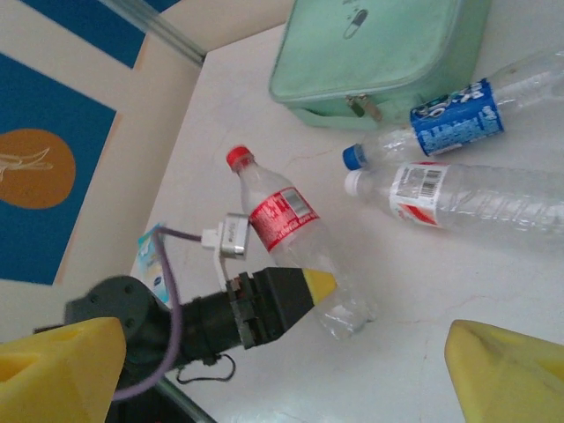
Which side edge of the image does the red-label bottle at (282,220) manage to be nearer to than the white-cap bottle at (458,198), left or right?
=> Left
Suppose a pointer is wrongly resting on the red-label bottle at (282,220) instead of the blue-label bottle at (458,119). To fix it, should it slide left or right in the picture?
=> Right
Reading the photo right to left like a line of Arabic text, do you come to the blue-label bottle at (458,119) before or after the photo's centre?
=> Before
